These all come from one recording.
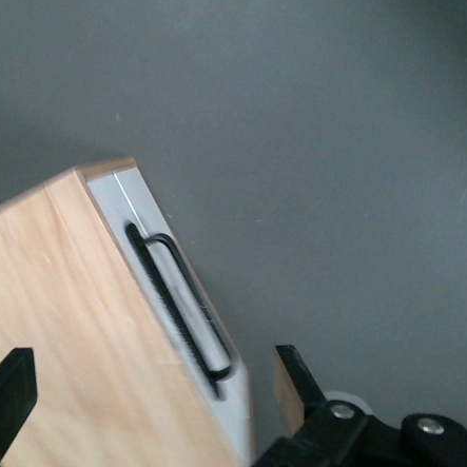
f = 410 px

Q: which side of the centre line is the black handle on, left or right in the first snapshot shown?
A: left
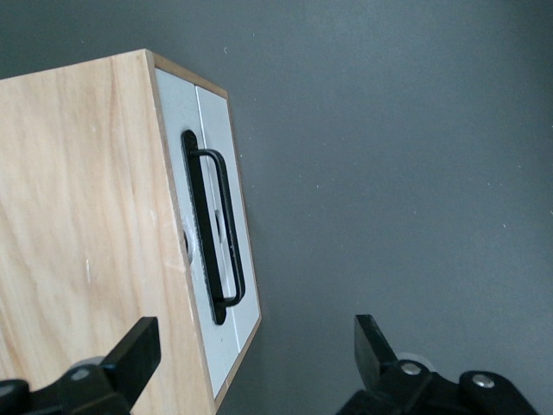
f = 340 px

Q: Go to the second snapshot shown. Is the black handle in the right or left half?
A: left
